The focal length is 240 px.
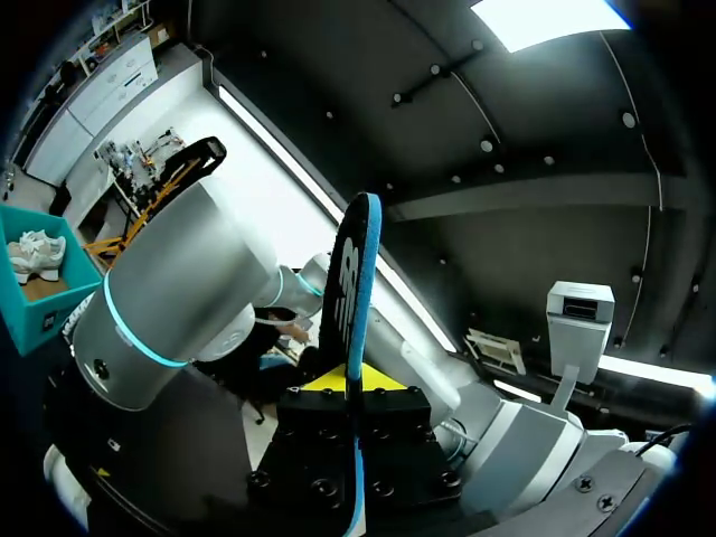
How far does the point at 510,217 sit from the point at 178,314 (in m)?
2.766

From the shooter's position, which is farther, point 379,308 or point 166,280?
point 379,308

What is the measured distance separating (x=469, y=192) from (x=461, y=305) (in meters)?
2.772

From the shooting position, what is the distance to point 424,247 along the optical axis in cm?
365.2

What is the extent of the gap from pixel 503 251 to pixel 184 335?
3.105 m

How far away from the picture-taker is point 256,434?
1.746 meters

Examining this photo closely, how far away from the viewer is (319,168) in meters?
2.845

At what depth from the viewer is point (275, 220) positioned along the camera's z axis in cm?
295.3

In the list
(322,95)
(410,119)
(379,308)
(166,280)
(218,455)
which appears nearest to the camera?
(166,280)

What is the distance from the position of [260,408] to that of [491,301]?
3618mm

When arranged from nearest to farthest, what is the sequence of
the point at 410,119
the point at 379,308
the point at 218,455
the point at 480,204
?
the point at 218,455, the point at 480,204, the point at 410,119, the point at 379,308

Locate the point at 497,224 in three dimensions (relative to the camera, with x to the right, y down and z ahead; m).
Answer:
(1.625, -0.579, 2.342)

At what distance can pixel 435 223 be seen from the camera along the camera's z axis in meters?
3.225

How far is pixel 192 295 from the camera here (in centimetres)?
11.8

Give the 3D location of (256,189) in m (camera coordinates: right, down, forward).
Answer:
(-1.312, -1.119, 2.788)

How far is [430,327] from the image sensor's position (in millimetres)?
4239

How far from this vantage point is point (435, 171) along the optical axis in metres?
2.410

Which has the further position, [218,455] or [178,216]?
[218,455]

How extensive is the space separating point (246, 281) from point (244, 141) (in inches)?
134.58

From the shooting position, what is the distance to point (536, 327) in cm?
269.2

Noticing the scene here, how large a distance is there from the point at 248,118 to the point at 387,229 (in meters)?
2.493

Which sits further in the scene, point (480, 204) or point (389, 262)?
point (389, 262)

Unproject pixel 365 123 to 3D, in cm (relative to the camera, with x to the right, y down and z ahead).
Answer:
(11.2, -188.6, 252.8)
